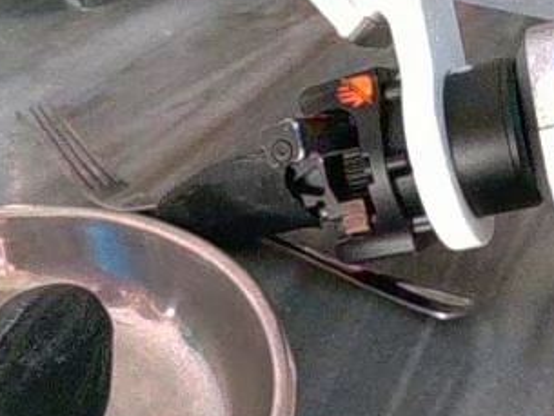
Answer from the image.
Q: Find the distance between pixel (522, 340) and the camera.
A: ~232 mm.
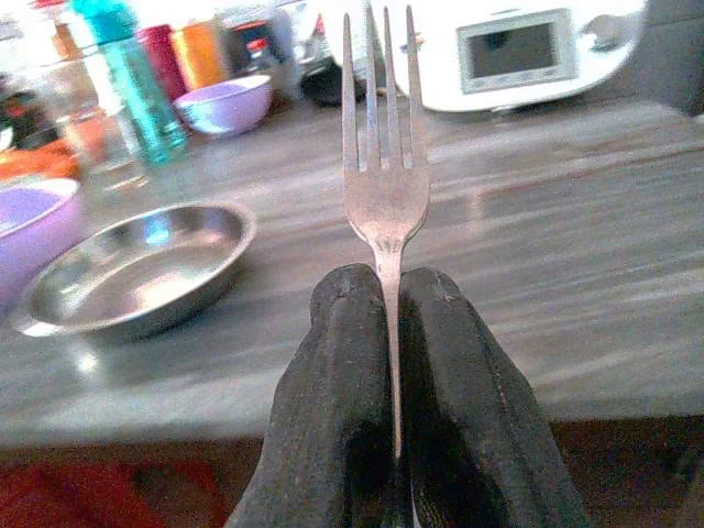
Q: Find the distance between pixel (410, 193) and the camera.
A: ~114 mm.
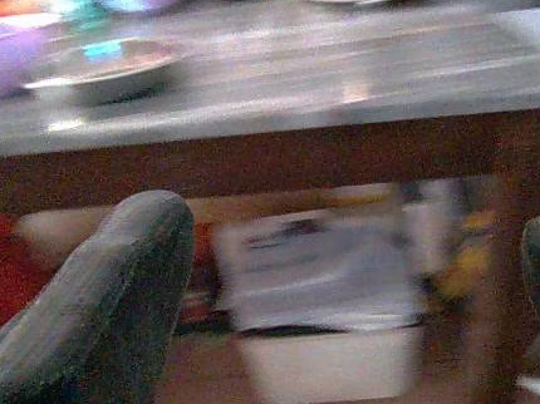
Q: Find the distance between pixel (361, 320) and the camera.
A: ~863 mm.
